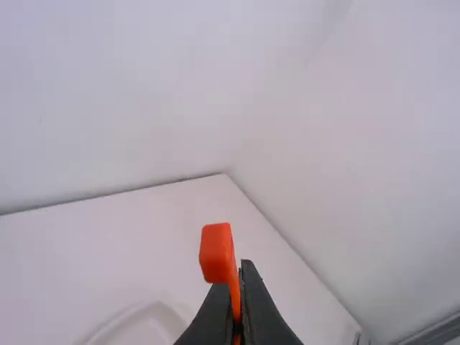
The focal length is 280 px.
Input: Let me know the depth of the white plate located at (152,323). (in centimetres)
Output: 49.0
